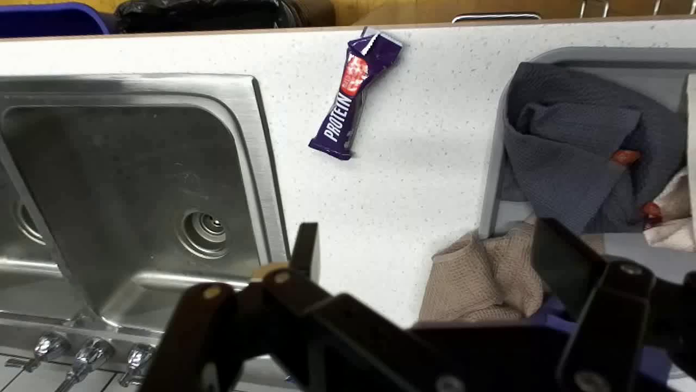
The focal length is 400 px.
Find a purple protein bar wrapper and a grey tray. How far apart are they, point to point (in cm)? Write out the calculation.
Purple protein bar wrapper: pixel (348, 98), depth ≈ 40.1 cm
Grey tray: pixel (493, 180), depth ≈ 42.8 cm
Offset in the image plane ≈ 17.7 cm
Depth offset = 42.8 − 40.1 = 2.7 cm
Total distance = √(offset in the image plane² + depth offset²) = √(17.7² + 2.7²) = 17.9 cm
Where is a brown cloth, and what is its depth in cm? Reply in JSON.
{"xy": [467, 280], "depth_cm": 43.9}
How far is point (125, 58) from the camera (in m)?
0.461
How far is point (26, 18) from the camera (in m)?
0.880
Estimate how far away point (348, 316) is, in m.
0.089
